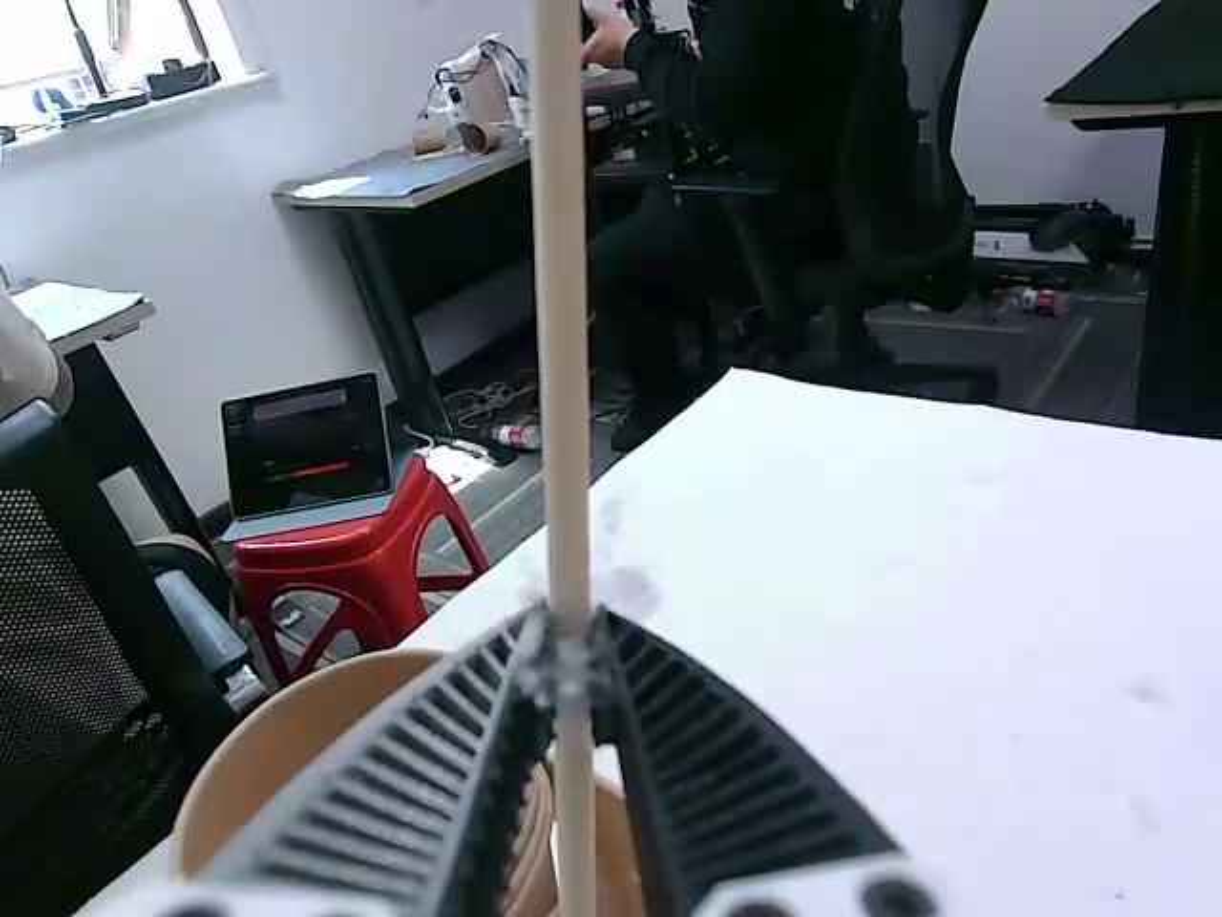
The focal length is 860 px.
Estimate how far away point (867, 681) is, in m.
0.387
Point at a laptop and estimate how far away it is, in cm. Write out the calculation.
Position in the image: (308, 447)
Edges: (228, 472), (387, 440)
Apparent size = sqrt((387 - 228)^2 + (472 - 440)^2) = 162 px
Physical size ≈ 21.8 cm
Depth = focal length * physical size / apparent size = 860 * 21.8 / 162 = 115.7 cm
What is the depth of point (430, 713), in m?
0.106
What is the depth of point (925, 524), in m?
0.452
